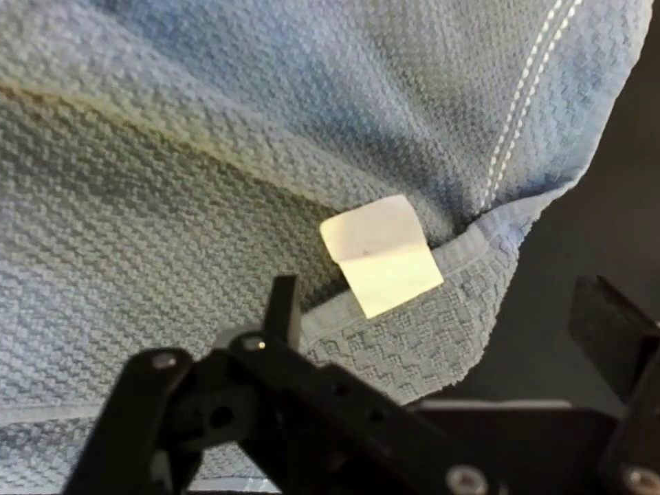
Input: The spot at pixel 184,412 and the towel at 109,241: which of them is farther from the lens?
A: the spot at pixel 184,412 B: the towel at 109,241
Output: B
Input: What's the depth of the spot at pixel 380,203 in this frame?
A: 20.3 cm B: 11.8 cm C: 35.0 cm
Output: A
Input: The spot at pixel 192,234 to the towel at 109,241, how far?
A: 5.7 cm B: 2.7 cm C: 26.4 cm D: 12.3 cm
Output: B
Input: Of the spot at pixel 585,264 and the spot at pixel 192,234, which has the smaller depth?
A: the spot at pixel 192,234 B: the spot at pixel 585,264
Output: A
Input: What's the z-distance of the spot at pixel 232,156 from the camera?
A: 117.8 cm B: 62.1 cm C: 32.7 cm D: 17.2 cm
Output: D
